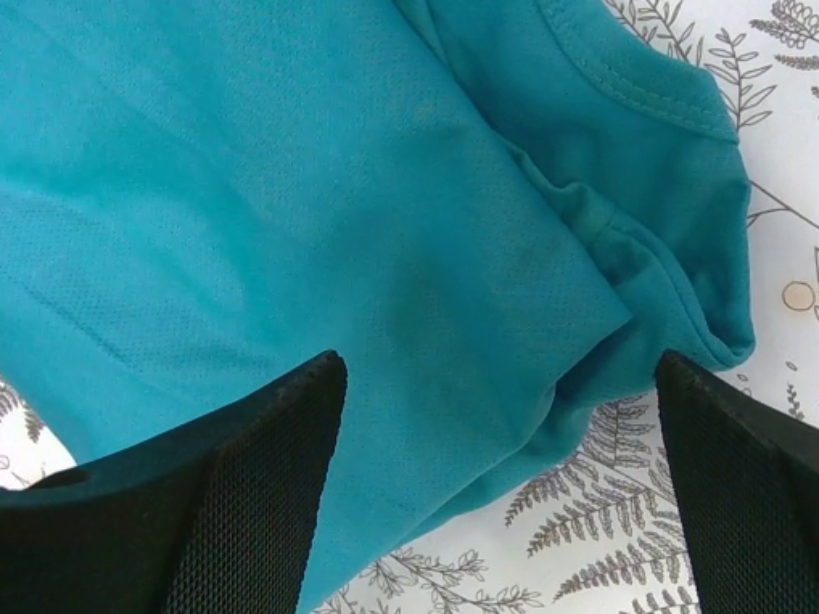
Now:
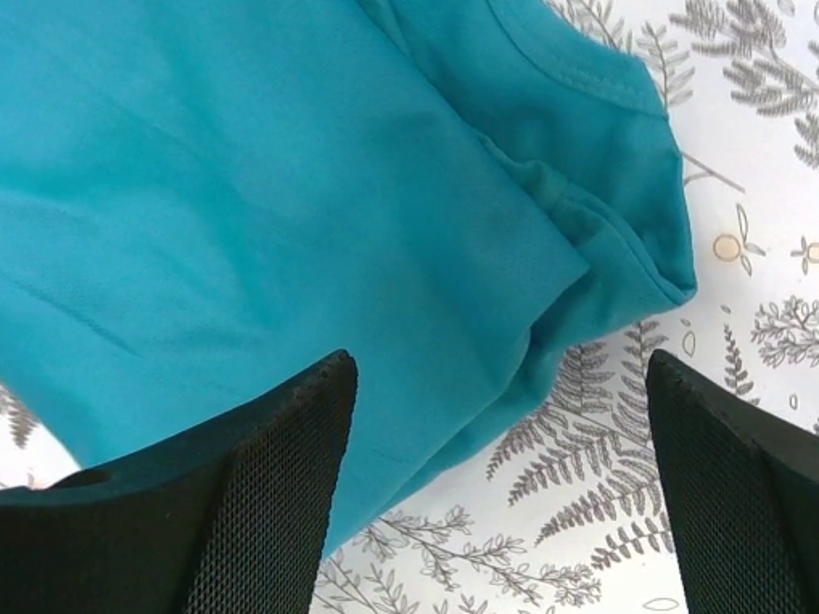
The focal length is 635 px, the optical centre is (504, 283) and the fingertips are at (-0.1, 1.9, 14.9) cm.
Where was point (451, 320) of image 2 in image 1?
[467, 362]
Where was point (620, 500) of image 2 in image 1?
[651, 564]
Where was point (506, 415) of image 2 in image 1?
[529, 466]
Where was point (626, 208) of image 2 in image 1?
[679, 243]
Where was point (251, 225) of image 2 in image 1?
[260, 238]
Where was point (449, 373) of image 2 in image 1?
[464, 419]
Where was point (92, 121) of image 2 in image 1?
[101, 118]
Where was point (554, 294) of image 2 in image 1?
[588, 344]
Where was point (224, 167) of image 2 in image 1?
[234, 174]
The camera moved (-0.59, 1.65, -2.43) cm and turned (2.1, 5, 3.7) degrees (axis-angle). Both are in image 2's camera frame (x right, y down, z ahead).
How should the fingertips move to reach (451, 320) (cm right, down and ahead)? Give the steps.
Same point in image 1: (467, 362)
Lens distortion: small
With the camera's turn undone = (467, 362) rotated by (-2.1, -5, -3.7) degrees = (417, 391)
Shift in y = 391 − 320 = 71 px
Pixels from centre = 391 − 283 = 108 px
Depth = (focal length × move down − pixels from centre × move ahead) ÷ shift = (635 × 1.65 − 108 × (-2.43)) ÷ 71 = (1047.75 − (-262.44)) ÷ 71 = 1310.19 ÷ 71 = 18.5 cm
Right of the camera = (x − centre x) × depth ÷ focal length = (451 − 504) × 18.5 ÷ 635 = -1.5 cm
Down from the camera = (y − centre y) × depth ÷ focal length = (320 − 283) × 18.5 ÷ 635 = 1.1 cm
Offset = (right, down, depth) − fingertips = (-1.5, 1.1, 18.5) − (-0.1, 1.9, 14.9) = (-1.4, -0.8, 3.6) cm
If I closed now, would that point be between the fingertips? no
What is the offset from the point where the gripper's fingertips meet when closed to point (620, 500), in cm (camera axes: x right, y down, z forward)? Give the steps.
Same point in image 1: (651, 564)
Lens distortion: small
With the camera's turn undone = (651, 564) rotated by (-2.1, -5, -3.7) degrees = (614, 579)
Shift in y = 579 − 500 = 79 px
Pixels from centre = 579 − 283 = 296 px
Depth = (focal length × move down − pixels from centre × move ahead) ÷ shift = (635 × 1.65 − 296 × (-2.43)) ÷ 79 = (1047.75 − (-719.28)) ÷ 79 = 1767.03 ÷ 79 = 22.4 cm
Right of the camera = (x − centre x) × depth ÷ focal length = (620 − 504) × 22.4 ÷ 635 = 4.1 cm
Down from the camera = (y − centre y) × depth ÷ focal length = (500 − 283) × 22.4 ÷ 635 = 7.7 cm
Offset = (right, down, depth) − fingertips = (4.1, 7.7, 22.4) − (-0.1, 1.9, 14.9) = (4.2, 5.8, 7.5) cm
If I closed now, would that point be between the fingertips? no
